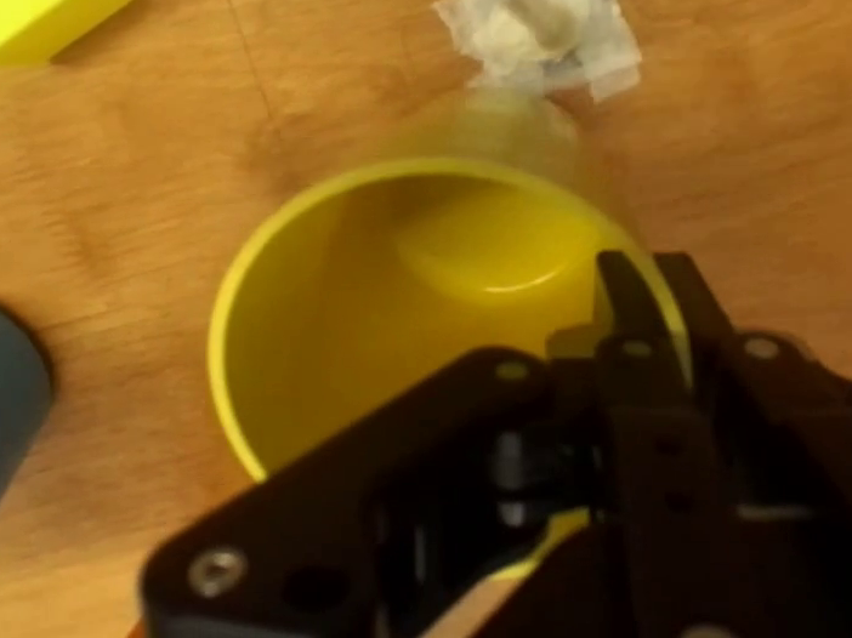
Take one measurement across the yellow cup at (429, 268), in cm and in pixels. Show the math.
Actual size ≈ 6.9 cm
Endpoints: (211, 329), (620, 215)
Size in the image = √((620 − 211)² + (329 − 215)²) = 425 px
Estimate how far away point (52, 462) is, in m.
0.267
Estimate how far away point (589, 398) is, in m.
0.124
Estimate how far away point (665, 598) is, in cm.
7.3
